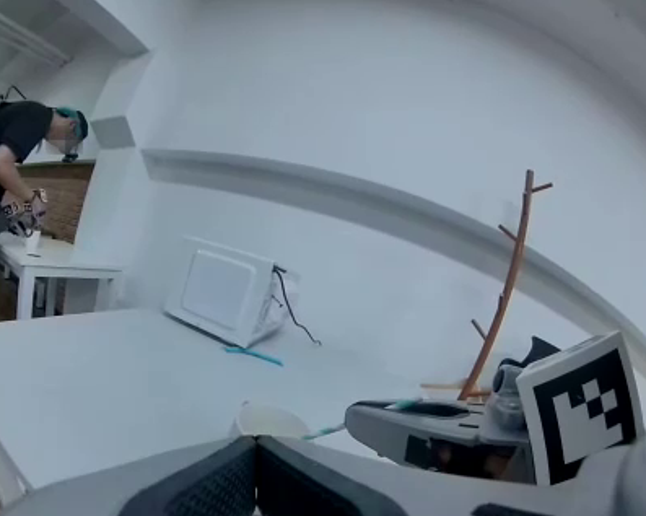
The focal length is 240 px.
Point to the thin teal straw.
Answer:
[326, 430]

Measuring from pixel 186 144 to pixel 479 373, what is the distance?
5.691ft

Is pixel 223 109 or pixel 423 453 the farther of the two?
pixel 223 109

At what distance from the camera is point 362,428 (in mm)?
159

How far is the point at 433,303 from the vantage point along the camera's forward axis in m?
1.139

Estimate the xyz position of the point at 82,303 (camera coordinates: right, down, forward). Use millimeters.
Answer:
(-1573, 220, 1116)

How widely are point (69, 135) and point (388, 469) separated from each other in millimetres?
1671

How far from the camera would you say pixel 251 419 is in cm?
19.8

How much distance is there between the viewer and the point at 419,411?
0.167 m

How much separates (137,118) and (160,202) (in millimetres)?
545

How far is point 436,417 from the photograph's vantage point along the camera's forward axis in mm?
139

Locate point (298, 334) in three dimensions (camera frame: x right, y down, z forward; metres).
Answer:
(-0.101, 0.341, 1.070)

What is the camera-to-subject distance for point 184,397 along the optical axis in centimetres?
29.6

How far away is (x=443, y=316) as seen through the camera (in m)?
1.127

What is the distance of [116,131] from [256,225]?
1.100m

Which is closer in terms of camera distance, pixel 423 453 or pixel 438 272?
pixel 423 453

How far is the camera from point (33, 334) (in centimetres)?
22.6

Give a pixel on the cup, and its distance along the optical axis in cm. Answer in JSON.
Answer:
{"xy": [270, 420], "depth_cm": 20.7}
